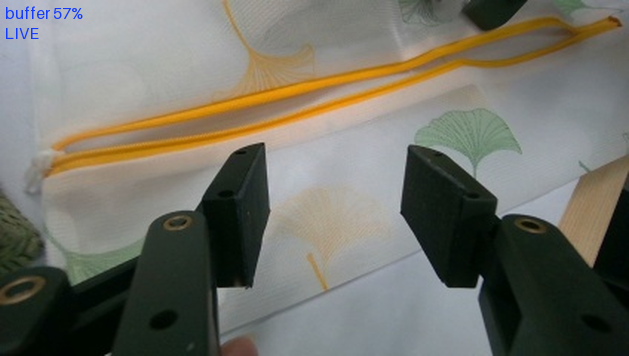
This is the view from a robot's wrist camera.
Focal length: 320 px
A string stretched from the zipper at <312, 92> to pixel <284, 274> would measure 92 millimetres.
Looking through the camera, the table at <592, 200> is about 173 millimetres away.
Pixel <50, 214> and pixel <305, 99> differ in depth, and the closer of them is pixel <50, 214>.
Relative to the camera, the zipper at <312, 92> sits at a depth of 166 millimetres.
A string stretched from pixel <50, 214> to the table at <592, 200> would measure 261 millimetres.
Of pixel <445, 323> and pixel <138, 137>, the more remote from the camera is pixel <138, 137>.
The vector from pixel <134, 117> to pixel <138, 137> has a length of 11 millimetres.
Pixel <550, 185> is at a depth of 165 millimetres.
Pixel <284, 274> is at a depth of 124 millimetres.
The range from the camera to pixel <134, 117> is 152 millimetres.
